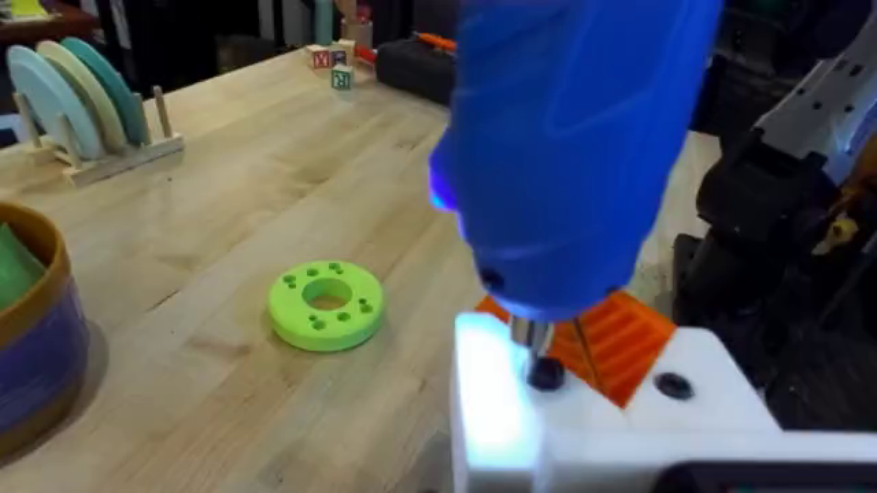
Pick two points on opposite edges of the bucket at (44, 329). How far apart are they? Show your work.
True size ≈ 12.4 cm
Opposite edges: (44, 217), (44, 432)
Size in the image = 432 − 217 = 215 px
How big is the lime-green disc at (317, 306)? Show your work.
True size ≈ 8.4 cm
Opposite edges: (269, 306), (383, 306)
Size in the image = 383 − 269 = 114 px
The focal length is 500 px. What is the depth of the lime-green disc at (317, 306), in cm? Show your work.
Distance from the camera = focal length × true size ÷ size in the image = 500 × 8.4 ÷ 114 = 36.8 cm
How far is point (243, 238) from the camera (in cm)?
46.3
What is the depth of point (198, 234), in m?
0.458
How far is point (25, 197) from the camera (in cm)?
47.2
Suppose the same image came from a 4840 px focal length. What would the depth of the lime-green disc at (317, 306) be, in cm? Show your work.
Distance from the camera = focal length × true size ÷ size in the image = 4840 × 8.4 ÷ 114 = 356.6 cm
